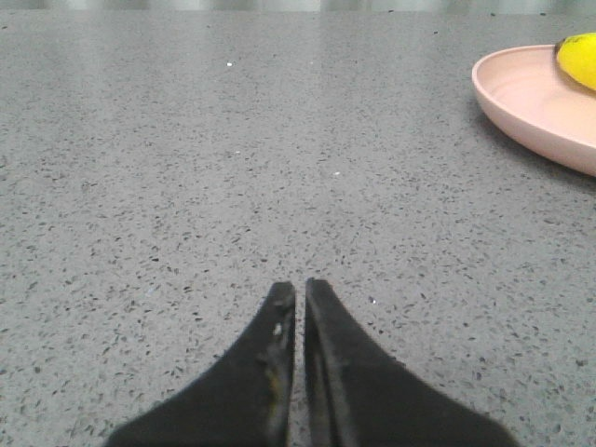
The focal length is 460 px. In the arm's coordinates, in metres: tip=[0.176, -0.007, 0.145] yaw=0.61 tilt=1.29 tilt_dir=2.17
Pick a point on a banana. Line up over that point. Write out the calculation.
Banana: pixel (575, 50)
Spot straight below the gripper: (288, 417)
Gap right in the picture ≈ 0.205 m
Gap up in the picture ≈ 0.265 m
Picture right, in the arm's axes = (cos(yaw), sin(yaw)) = (cos(0.61), sin(0.61)) = (0.820, 0.573)
Picture up, in the arm's axes = (-sin(yaw), cos(yaw)) = (-0.573, 0.820)
Move = gap right · picture right + gap up · picture up = 0.205 · (0.820, 0.573) + 0.265 · (-0.573, 0.820) = (0.016, 0.335) m
Target = tip + move = (0.176, -0.007) + (0.016, 0.335) = (0.192, 0.328) m
Distance to move = √(0.016² + 0.335²) = 0.335 m
Already lined up (within 0.02 m)? 0.335 ≥ 0.02, so no
